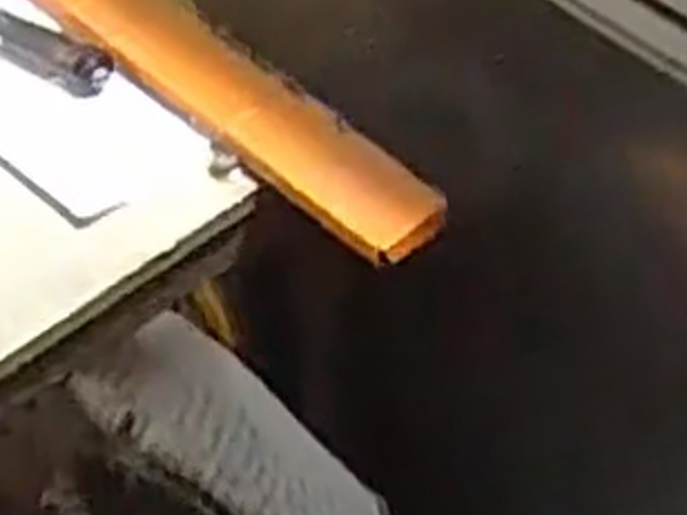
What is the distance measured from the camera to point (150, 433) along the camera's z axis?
68.8cm

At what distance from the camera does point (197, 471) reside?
0.675m

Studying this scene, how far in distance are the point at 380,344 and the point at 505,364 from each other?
0.098 m

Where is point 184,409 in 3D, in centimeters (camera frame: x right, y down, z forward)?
(-7.7, 7.3, 68.8)

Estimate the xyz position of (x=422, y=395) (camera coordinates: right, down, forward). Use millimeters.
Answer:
(51, 90, 909)

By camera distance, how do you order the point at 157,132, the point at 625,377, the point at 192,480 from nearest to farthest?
1. the point at 157,132
2. the point at 192,480
3. the point at 625,377

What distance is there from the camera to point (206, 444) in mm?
676

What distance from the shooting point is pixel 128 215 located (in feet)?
1.557

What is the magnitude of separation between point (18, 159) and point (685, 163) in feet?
1.187

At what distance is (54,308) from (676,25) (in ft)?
0.705

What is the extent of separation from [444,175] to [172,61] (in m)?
0.345

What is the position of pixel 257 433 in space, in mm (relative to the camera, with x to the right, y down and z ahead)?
(-39, 81, 648)

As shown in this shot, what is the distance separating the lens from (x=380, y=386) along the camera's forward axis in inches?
36.33

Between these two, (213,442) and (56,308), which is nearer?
(56,308)

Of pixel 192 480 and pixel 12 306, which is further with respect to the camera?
pixel 192 480

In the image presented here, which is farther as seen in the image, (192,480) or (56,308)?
(192,480)

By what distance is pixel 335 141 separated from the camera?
48.7cm

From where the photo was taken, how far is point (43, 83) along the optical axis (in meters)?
0.515

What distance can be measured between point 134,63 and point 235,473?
0.746 ft

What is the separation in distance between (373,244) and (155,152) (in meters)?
0.090

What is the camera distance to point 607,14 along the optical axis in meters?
0.459

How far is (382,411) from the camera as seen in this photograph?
3.061ft

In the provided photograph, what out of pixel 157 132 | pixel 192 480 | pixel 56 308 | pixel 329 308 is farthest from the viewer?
pixel 329 308
